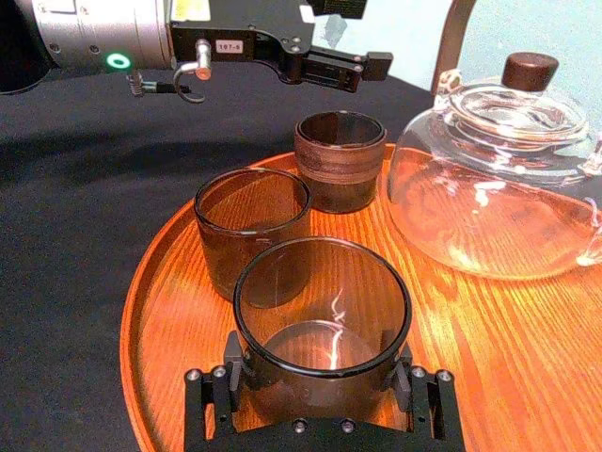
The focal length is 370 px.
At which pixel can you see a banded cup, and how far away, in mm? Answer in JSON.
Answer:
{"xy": [339, 160], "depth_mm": 268}

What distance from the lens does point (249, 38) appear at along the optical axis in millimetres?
252

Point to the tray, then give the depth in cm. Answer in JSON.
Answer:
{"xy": [527, 349], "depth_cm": 19.8}

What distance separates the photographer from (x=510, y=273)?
222 mm

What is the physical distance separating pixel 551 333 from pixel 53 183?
16.29 inches

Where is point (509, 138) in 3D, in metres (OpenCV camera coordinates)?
(0.115, -0.052, 0.205)

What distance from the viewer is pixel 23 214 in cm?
30.8

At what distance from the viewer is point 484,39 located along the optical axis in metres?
0.45

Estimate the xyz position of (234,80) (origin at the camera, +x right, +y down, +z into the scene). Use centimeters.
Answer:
(-10.9, -24.0, 58.5)

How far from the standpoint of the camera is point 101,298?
23.4 cm

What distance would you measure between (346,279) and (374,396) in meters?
0.06

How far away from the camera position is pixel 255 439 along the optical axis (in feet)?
0.39

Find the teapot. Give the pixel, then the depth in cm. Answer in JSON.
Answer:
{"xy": [499, 180], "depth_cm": 20.5}

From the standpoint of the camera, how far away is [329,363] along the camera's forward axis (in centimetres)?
18.3

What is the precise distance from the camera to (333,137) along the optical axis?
0.33 meters

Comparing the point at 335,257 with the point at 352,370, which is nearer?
the point at 352,370

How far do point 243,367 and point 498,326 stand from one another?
5.79 inches

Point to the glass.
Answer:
(322, 312)

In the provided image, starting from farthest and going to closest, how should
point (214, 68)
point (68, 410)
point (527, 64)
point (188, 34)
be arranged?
point (214, 68) → point (188, 34) → point (527, 64) → point (68, 410)

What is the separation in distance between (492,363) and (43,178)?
1.324 ft

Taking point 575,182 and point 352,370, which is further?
point 575,182
